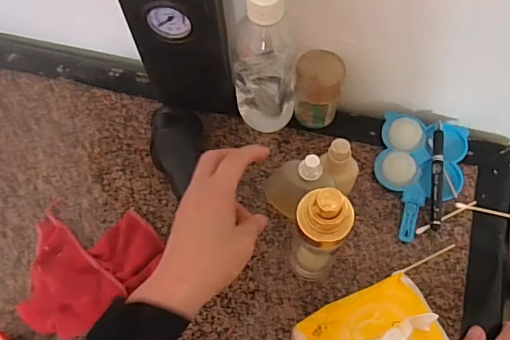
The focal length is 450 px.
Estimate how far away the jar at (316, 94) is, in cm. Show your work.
Edges: (322, 49), (317, 130)
Actual size ≈ 8.8 cm
Size in pixels = √((322 − 317)² + (130 − 49)²) = 81 px
Depth = focal length × actual size ÷ size in pixels = 450 × 8.8 ÷ 81 = 48.9 cm
